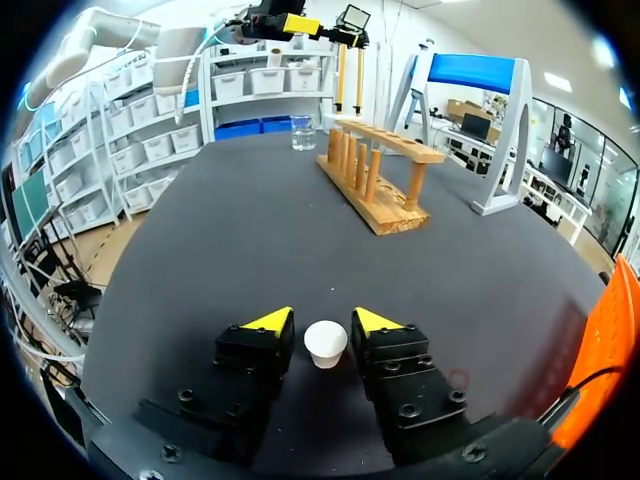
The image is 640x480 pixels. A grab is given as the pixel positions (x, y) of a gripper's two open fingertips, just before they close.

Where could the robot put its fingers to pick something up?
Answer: [[288, 350], [361, 349]]

